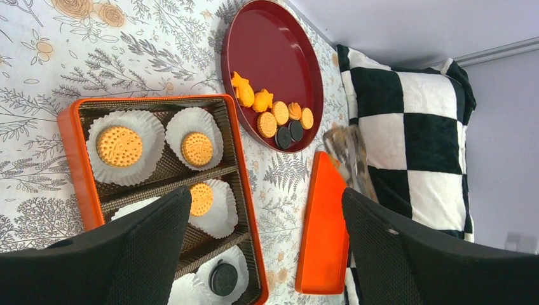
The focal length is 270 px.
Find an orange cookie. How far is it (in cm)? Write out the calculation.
Position in the image: (118, 142)
Edges: (119, 126), (119, 166)
Apparent span = 166 − 126 = 40 px
Real span ≈ 4.6 cm
Depth = focal length × real span ÷ apparent span = 270 × 4.6 ÷ 40 = 31.1 cm
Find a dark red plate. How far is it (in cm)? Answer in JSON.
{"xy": [268, 52], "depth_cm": 55.0}
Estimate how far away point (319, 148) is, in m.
0.680
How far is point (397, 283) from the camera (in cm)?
8.4
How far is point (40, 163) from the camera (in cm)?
26.9
